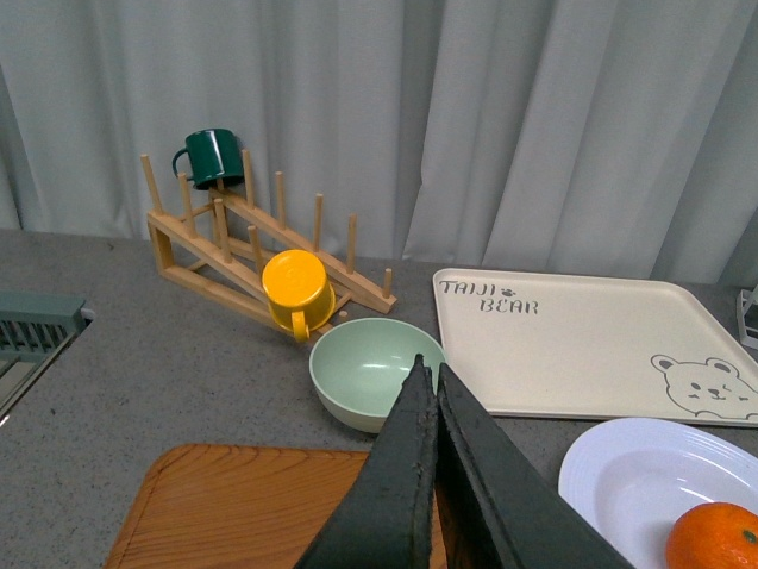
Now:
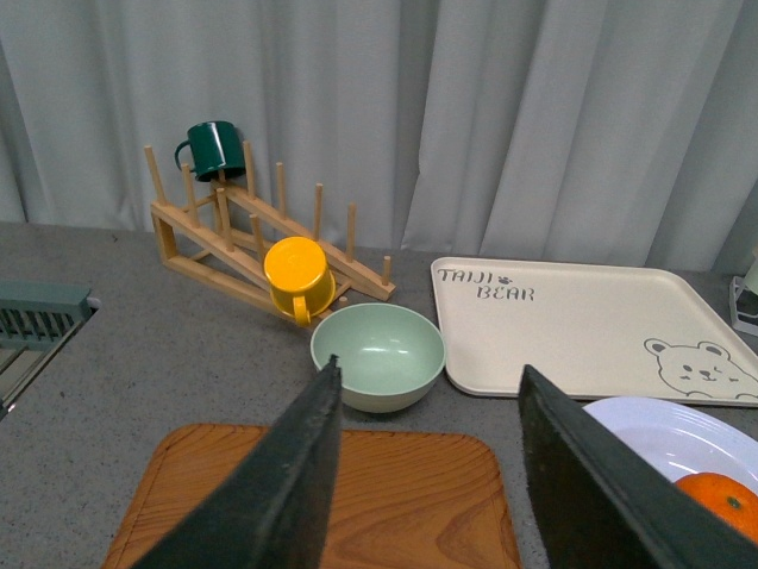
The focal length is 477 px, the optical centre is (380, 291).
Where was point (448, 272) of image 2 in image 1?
[450, 283]
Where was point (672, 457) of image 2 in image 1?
[683, 483]
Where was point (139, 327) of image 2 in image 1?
[134, 340]
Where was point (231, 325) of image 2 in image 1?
[228, 338]
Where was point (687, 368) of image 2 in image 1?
[695, 386]
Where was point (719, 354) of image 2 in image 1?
[728, 371]
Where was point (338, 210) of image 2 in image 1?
[339, 219]
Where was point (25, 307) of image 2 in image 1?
[18, 318]
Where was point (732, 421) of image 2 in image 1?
[743, 444]
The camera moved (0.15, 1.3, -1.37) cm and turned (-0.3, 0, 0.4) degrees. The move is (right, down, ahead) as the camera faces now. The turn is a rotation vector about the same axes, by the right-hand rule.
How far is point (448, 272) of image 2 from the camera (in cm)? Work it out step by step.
Match in image 1: (450, 283)
Lens distortion: small
With the camera's turn undone = (450, 283) rotated by (0.3, 0, -0.4) degrees = (450, 280)
Disparity in y = 280 − 272 = 8 px, too small to triangulate
Depth ≈ 72.0 cm
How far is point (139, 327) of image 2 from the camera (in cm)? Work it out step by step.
Match in image 1: (134, 340)
Lens distortion: small
With the camera's turn undone = (134, 340) rotated by (0.3, 0, -0.4) degrees = (134, 339)
Disparity in y = 339 − 327 = 12 px
Pixels from centre = 339 − 291 = 48 px
Depth = (focal length × move down − pixels from centre × move ahead) ÷ disparity = (477 × 1.3 − 48 × (-1.37)) ÷ 12 = (620.1 − (-65.76)) ÷ 12 = 685.86 ÷ 12 = 57.2 cm
